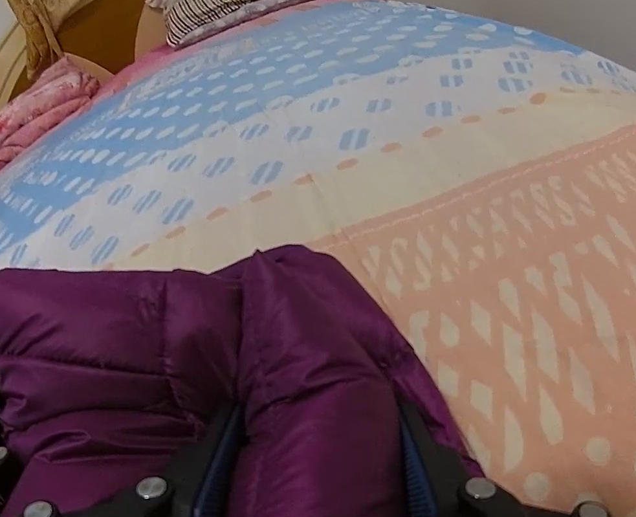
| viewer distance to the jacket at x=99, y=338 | 11 centimeters. |
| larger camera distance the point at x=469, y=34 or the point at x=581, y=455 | The point at x=469, y=34. |
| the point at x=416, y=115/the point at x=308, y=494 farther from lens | The point at x=416, y=115. |
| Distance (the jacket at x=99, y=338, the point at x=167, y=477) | 6 centimeters. |
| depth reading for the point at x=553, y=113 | 26 centimeters. |
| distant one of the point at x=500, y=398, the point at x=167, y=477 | The point at x=500, y=398. |
